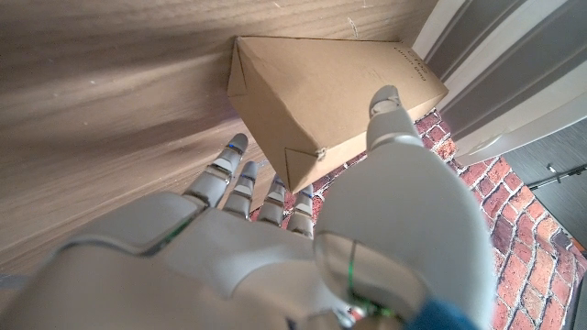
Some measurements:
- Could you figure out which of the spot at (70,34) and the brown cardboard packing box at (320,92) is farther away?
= brown cardboard packing box at (320,92)
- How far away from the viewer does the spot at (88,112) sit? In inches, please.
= 4.8
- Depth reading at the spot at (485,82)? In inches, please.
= 10.2
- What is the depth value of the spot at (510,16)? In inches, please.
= 8.7
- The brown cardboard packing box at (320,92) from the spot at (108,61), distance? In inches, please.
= 4.9
